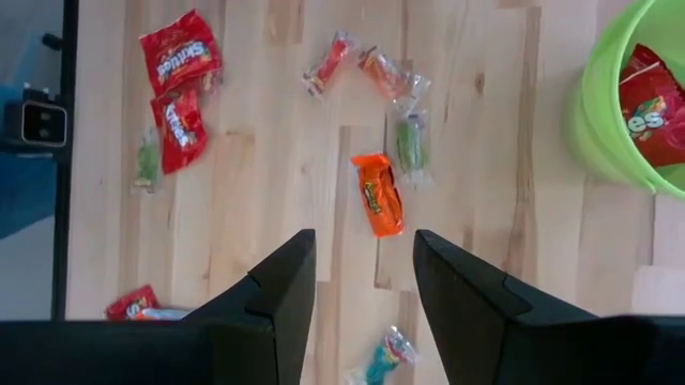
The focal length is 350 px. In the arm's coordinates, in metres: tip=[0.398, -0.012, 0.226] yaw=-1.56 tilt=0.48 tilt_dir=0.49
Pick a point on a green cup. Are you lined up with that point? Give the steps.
Green cup: at (650, 25)
Spot straight below the gripper: (408, 224)
Error right in the picture ≈ 0.173 m
Error up in the picture ≈ 0.143 m
Picture right, in the arm's axes = (cos(yaw), sin(yaw)) = (cos(-1.56), sin(-1.56)) = (0.011, -1.000)
Picture up, in the arm's axes = (-sin(yaw), cos(yaw)) = (1.000, 0.011)
Move = error right * picture right + error up * picture up = 0.173 * (0.011, -1.000) + 0.143 * (1.000, 0.011) = (0.145, -0.171) m
Goal = tip + move = (0.398, -0.012) + (0.145, -0.171) = (0.543, -0.183) m
Length of the move = sqrt(0.145^2 + (-0.171)^2) = 0.224 m
Lined up (within 0.02 m)? 0.224 >= 0.02, so no
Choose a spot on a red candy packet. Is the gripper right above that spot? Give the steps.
Red candy packet: at (177, 111)
Spot straight below the gripper: (408, 224)
Error right in the picture ≈ -0.232 m
Error up in the picture ≈ 0.115 m
Picture right, in the arm's axes = (cos(yaw), sin(yaw)) = (cos(-1.56), sin(-1.56)) = (0.011, -1.000)
Picture up, in the arm's axes = (-sin(yaw), cos(yaw)) = (1.000, 0.011)
Move = error right * picture right + error up * picture up = -0.232 * (0.011, -1.000) + 0.115 * (1.000, 0.011) = (0.112, 0.233) m
Goal = tip + move = (0.398, -0.012) + (0.112, 0.233) = (0.510, 0.221) m
Length of the move = sqrt(0.112^2 + 0.233^2) = 0.259 m
Lined up (within 0.02 m)? 0.259 >= 0.02, so no
